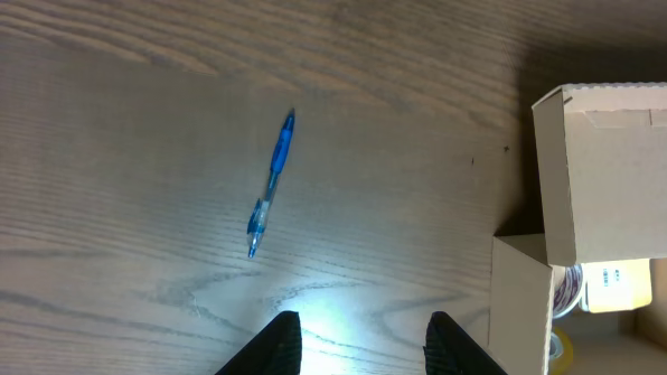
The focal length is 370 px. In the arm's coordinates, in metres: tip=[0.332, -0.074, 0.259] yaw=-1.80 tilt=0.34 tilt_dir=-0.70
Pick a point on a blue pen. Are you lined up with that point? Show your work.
Blue pen: at (260, 216)
Going straight down, the gripper lands at: (316, 193)
Offset right in the picture ≈ -0.055 m
Offset up in the picture ≈ -0.021 m
Picture right, in the arm's axes = (cos(yaw), sin(yaw)) = (cos(-1.80), sin(-1.80)) = (-0.227, -0.974)
Picture up, in the arm's axes = (-sin(yaw), cos(yaw)) = (0.974, -0.227)
Move = offset right * picture right + offset up * picture up = -0.055 * (-0.227, -0.974) + (-0.021) * (0.974, -0.227) = (-0.008, 0.058) m
New position = tip + move = (0.332, -0.074) + (-0.008, 0.058) = (0.324, -0.016) m
Distance to move = sqrt((-0.008)^2 + 0.058^2) = 0.059 m
Lined up (within 0.02 m)? 0.059 >= 0.02, so no
